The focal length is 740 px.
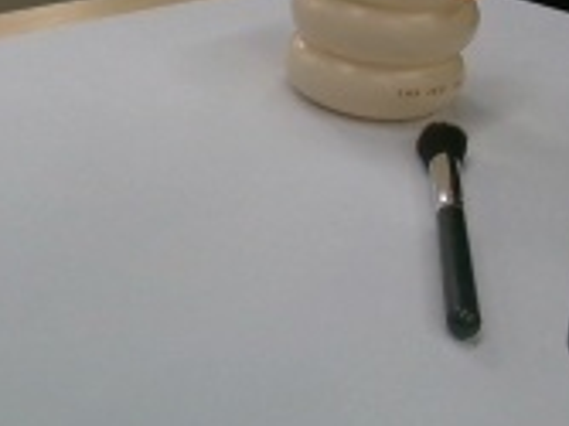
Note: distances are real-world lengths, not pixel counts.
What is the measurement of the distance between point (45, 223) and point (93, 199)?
2.7 cm

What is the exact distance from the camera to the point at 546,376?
0.891ft

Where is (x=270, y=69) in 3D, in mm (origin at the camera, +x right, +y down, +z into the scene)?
(-10, -91, 473)

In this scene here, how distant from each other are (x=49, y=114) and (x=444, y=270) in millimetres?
218

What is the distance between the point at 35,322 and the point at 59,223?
6.2cm

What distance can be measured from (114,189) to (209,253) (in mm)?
62

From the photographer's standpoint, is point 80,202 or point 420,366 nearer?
point 420,366

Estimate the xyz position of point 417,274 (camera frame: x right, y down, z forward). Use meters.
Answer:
(0.050, 0.024, 0.310)

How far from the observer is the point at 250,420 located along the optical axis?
0.233 m

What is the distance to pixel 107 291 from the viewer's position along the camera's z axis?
0.272m

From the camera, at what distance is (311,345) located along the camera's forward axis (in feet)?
0.873

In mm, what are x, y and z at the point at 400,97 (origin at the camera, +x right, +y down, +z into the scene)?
(60, -63, 411)

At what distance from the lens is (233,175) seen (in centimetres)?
35.7

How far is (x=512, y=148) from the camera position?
0.417 metres

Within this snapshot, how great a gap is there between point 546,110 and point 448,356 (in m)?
0.243

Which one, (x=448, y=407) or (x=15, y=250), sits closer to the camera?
(x=448, y=407)

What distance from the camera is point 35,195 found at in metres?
0.318

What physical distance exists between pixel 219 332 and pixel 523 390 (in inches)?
3.96

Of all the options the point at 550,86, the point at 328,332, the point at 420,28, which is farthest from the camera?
the point at 550,86

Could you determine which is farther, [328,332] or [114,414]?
[328,332]

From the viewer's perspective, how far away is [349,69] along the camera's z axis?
410 millimetres

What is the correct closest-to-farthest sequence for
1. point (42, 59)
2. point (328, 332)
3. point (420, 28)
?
point (328, 332) < point (420, 28) < point (42, 59)

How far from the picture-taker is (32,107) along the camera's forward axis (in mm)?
390
